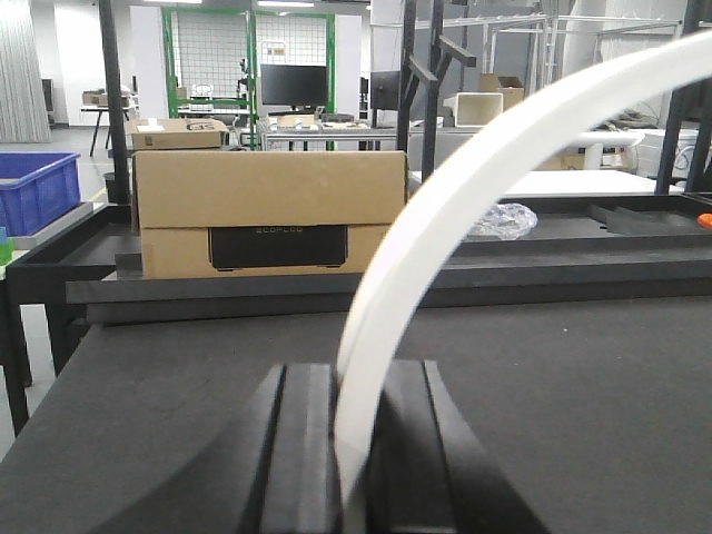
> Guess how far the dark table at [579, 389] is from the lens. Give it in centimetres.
76.5
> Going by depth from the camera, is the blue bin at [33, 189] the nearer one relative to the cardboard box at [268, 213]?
nope
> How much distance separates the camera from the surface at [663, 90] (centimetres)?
9.1
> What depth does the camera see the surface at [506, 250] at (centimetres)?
126.0
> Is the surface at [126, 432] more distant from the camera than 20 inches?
yep
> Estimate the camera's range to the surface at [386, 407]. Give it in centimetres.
9.2
